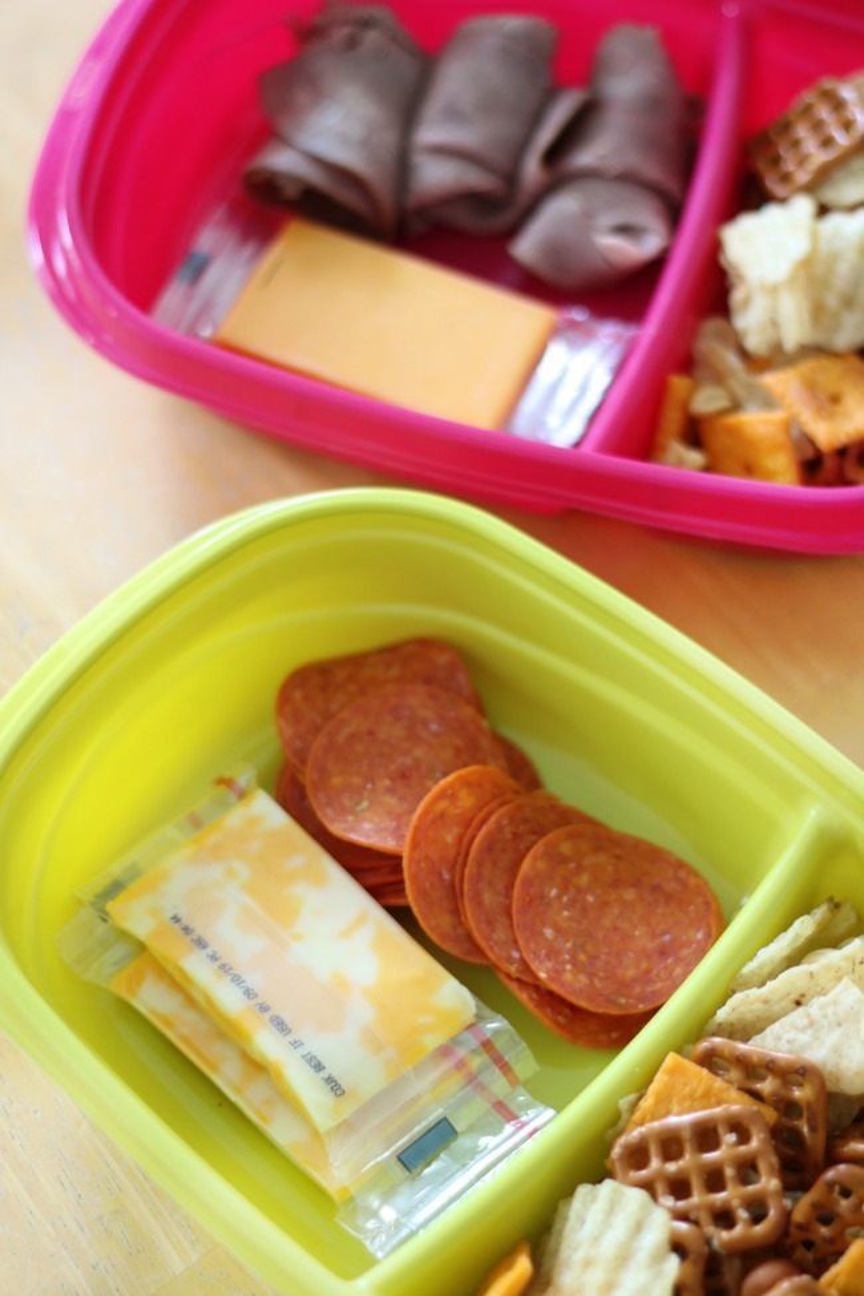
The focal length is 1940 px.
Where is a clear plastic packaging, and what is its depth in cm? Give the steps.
Location: (395, 1097)
Edge pixels: (124, 862), (483, 1177)
Apparent size = √((483 - 124)² + (1177 - 862)²) = 478 px
Physical size ≈ 9.4 cm
Distance from the camera = focal length · physical size / apparent size = 1940 · 9.4 / 478 = 38.2 cm
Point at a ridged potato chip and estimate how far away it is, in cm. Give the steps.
Location: (799, 943)
Edge pixels: (729, 988), (852, 908)
Apparent size = √((852 - 729)² + (988 - 908)²) = 147 px
Physical size ≈ 2.8 cm
Distance from the camera = focal length · physical size / apparent size = 1940 · 2.8 / 147 = 37.0 cm
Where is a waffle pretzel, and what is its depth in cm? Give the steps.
Location: (710, 1173)
Edge pixels: (626, 1133), (786, 1212)
Apparent size = √((786 - 626)² + (1212 - 1133)²) = 178 px
Physical size ≈ 3.2 cm
Distance from the camera = focal length · physical size / apparent size = 1940 · 3.2 / 178 = 34.9 cm
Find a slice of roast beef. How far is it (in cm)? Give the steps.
Location: (479, 121)
Edge pixels: (441, 222), (519, 15)
Apparent size = √((519 - 441)² + (222 - 15)²) = 221 px
Physical size ≈ 5.4 cm
Distance from the camera = focal length · physical size / apparent size = 1940 · 5.4 / 221 = 47.4 cm
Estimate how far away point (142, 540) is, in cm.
43.9
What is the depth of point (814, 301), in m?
0.44
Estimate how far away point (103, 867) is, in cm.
40.3
